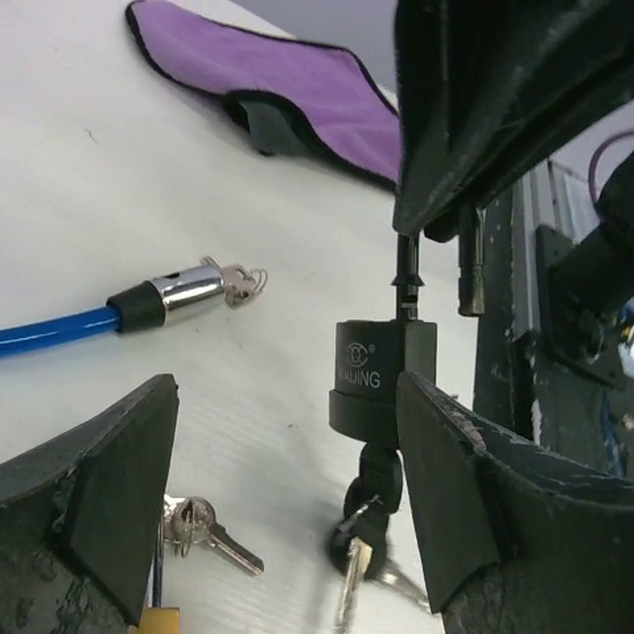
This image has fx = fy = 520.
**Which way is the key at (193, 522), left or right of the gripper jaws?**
Left

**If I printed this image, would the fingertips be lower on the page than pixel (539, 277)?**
Yes

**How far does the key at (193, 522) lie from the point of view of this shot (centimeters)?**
21.2 cm

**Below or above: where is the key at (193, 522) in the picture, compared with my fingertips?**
Below

